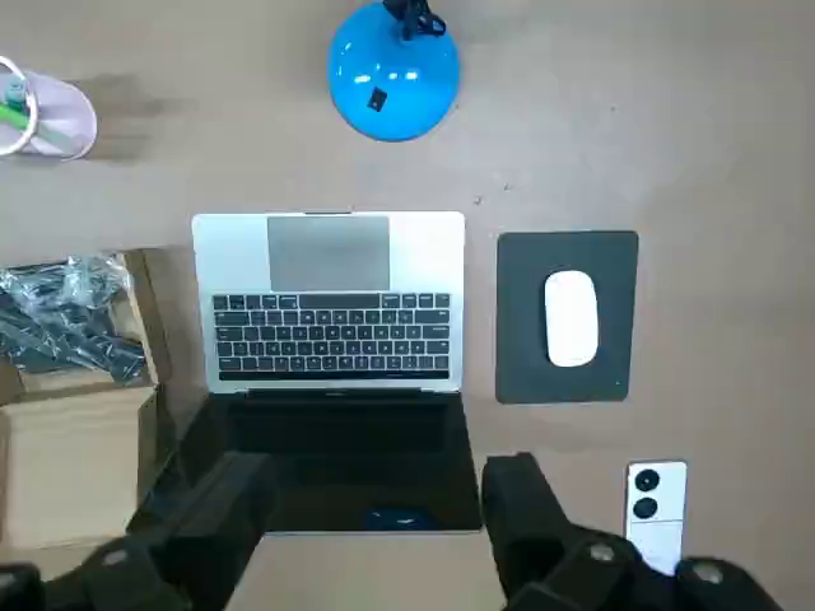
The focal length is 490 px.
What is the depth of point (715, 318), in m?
0.584
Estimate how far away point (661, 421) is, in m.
0.611
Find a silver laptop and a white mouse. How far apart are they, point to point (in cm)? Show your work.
Silver laptop: at (321, 299), depth ≈ 57.0 cm
White mouse: at (569, 298), depth ≈ 55.5 cm
Difference in the image plane ≈ 28.2 cm
Depth difference = 57.0 - 55.5 = 1.5 cm
Straight-line distance = √(difference in the image plane² + depth difference²) = √(28.2² + 1.5²) = 28.2 cm
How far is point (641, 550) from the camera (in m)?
0.647
